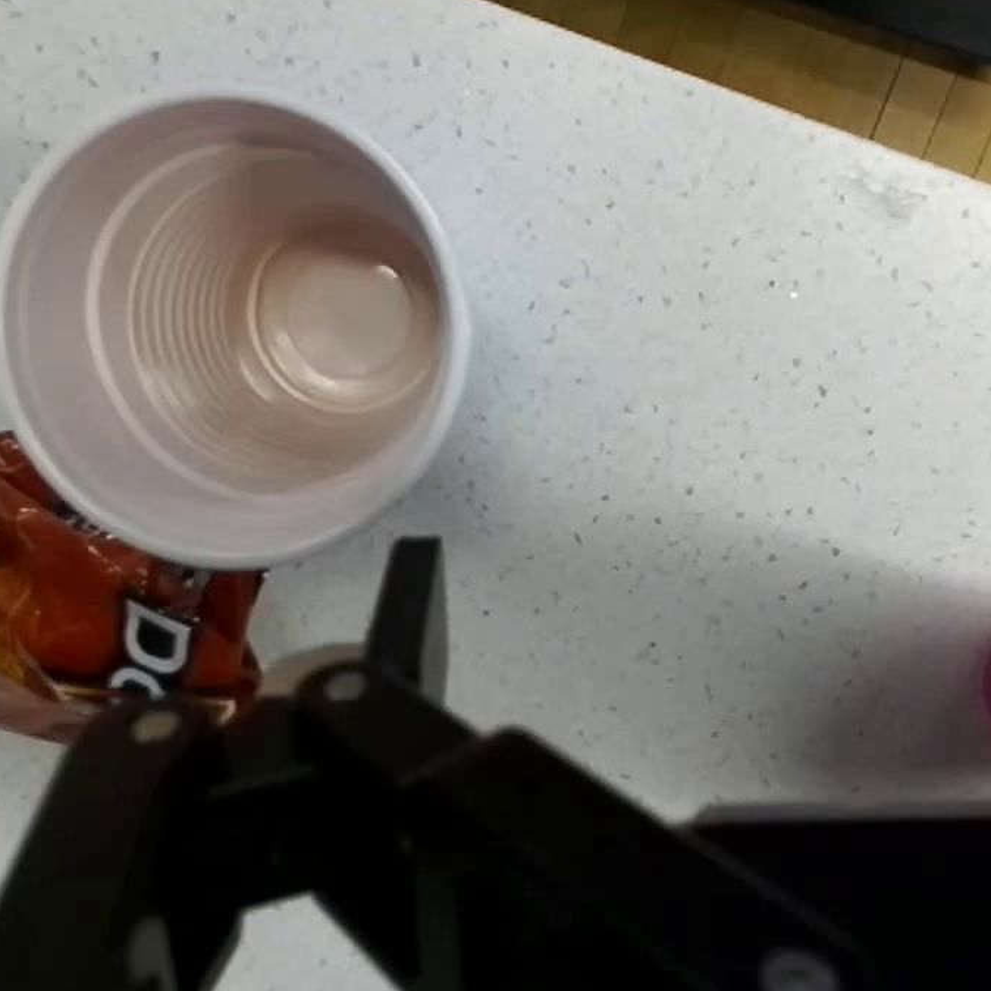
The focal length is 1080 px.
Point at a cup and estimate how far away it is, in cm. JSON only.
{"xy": [232, 320], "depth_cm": 30.9}
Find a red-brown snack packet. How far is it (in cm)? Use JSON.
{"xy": [69, 624], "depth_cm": 27.8}
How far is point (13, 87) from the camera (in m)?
0.330
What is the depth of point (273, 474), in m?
0.270
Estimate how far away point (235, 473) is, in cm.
26.4
